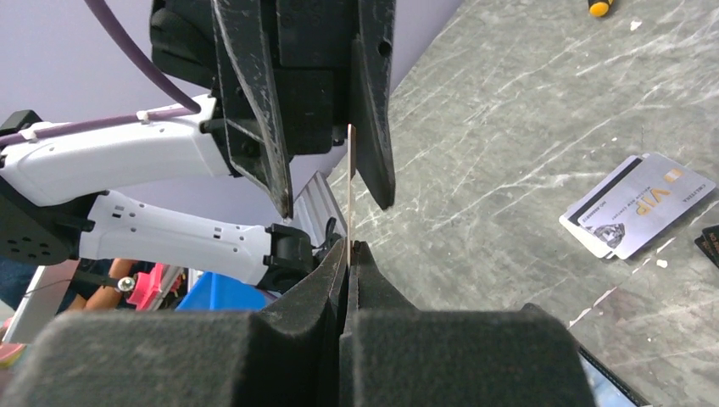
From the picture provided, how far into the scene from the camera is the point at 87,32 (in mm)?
523

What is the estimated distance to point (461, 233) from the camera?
17.65 inches

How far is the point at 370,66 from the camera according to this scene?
0.182 metres

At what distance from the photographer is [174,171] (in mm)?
326

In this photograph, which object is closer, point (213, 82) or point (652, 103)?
point (213, 82)

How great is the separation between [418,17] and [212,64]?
0.509 meters

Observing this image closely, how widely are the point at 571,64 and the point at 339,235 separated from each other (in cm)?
41.4

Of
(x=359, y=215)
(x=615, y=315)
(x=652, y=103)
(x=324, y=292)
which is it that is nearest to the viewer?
(x=324, y=292)

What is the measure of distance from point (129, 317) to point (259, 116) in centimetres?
13.7

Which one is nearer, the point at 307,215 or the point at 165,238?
the point at 165,238

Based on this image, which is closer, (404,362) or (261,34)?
(404,362)

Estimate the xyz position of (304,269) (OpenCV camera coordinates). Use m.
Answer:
(-0.080, 0.088, 0.481)

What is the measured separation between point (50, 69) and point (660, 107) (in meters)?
0.764

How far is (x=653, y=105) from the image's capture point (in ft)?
1.121

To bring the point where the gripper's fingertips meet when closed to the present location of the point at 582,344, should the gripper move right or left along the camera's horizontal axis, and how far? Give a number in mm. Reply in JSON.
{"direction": "right", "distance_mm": 189}

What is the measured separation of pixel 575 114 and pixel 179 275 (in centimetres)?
134.4

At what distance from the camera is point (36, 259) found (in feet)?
1.193

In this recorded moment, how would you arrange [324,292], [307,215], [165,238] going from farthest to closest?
[307,215]
[165,238]
[324,292]

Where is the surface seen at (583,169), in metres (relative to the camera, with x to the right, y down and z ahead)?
(0.219, -0.033, 0.367)

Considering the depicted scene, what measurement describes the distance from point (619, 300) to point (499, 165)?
0.197 meters

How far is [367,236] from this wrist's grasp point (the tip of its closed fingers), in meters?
0.439

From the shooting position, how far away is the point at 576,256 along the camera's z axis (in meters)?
0.340

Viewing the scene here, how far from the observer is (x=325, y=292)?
0.090 meters

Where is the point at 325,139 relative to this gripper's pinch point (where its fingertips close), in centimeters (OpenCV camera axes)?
(-1.9, -5.6, 7.4)

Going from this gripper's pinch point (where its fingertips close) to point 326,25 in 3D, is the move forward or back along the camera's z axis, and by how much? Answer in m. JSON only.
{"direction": "forward", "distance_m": 0.047}

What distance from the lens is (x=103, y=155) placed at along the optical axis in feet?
1.011

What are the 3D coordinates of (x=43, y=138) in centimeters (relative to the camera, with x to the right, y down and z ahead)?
(-28.2, -5.5, 31.9)
